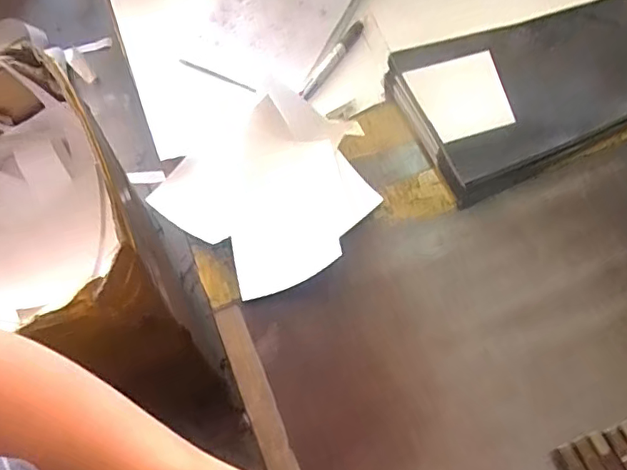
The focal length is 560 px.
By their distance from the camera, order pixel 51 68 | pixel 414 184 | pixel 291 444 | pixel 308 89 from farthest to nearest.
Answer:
1. pixel 51 68
2. pixel 308 89
3. pixel 414 184
4. pixel 291 444

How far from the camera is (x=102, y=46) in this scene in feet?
6.94

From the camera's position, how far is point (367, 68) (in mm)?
599

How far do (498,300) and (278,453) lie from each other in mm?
223

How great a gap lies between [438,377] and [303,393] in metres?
0.11

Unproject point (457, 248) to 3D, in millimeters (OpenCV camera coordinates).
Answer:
(129, 12, 503)

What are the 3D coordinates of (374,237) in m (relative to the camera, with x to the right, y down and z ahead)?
(0.055, 0.002, 0.508)

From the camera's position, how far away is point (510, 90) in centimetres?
56.4

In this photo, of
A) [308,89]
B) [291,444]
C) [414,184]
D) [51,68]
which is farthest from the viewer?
[51,68]

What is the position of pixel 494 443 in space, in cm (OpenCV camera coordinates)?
(13.9, 16.1, 43.1)

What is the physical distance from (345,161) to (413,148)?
69 millimetres

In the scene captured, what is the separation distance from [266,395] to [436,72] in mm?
360

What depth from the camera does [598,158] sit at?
547 millimetres

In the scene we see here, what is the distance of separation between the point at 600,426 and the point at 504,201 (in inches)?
8.03

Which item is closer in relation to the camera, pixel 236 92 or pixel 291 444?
pixel 291 444

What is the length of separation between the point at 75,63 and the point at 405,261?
1850 mm

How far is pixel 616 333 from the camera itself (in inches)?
18.37

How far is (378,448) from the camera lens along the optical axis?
0.43 m

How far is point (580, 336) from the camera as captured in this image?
18.37 inches

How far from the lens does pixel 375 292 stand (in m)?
0.48

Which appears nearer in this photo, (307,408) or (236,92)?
(307,408)

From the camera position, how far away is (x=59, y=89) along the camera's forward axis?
3.298 feet
